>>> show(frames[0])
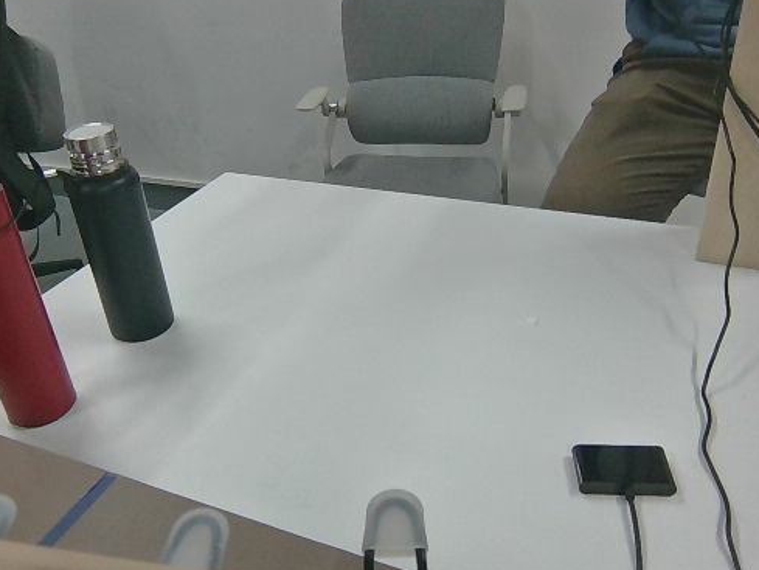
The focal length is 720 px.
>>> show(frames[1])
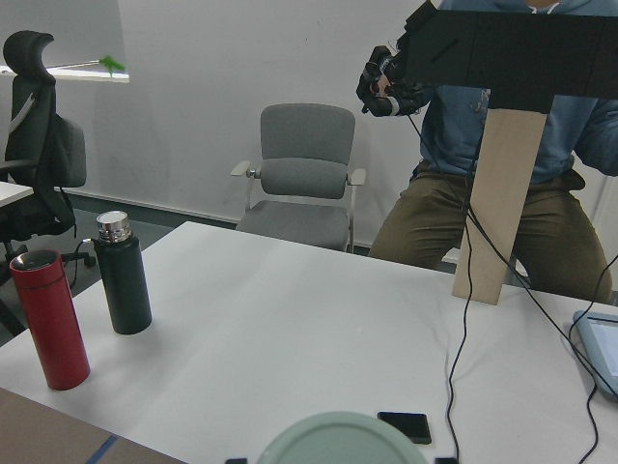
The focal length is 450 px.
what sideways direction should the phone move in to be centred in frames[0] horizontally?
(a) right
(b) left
b
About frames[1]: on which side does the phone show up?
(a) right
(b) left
a
